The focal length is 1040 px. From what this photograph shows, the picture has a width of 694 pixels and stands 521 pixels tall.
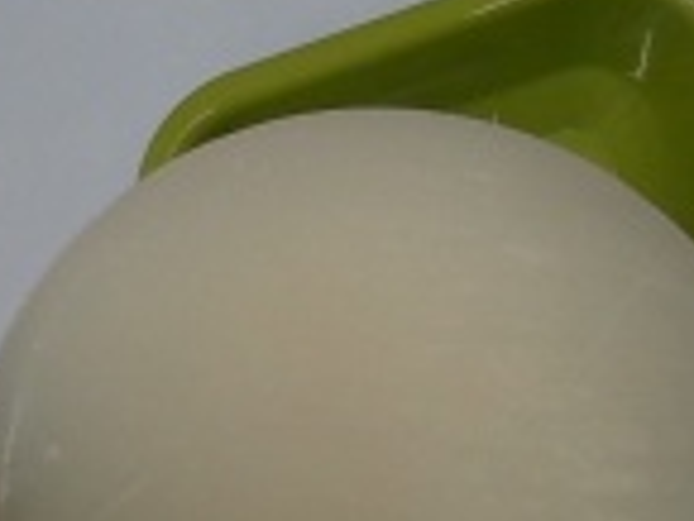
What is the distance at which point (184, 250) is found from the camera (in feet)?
0.252

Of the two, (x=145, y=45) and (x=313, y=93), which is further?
(x=145, y=45)

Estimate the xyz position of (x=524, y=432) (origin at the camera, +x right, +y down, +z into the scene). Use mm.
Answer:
(12, 12, 72)

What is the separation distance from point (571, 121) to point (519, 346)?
113 mm

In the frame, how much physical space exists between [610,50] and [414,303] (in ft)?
0.358

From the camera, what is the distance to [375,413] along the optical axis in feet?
0.234

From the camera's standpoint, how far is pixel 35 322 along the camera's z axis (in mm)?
77

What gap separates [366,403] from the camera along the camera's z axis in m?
0.072

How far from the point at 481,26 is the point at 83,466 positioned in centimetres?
10.9

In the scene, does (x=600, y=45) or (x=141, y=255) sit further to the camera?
(x=600, y=45)

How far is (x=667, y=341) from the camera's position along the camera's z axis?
76mm

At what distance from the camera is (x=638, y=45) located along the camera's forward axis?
167 mm

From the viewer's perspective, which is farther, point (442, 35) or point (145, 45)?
point (145, 45)

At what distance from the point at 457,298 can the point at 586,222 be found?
1.2cm

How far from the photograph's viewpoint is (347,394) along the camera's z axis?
72mm

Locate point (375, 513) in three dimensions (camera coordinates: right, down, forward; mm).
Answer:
(2, 17, 70)

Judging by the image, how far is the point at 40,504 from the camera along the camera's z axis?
0.073 meters
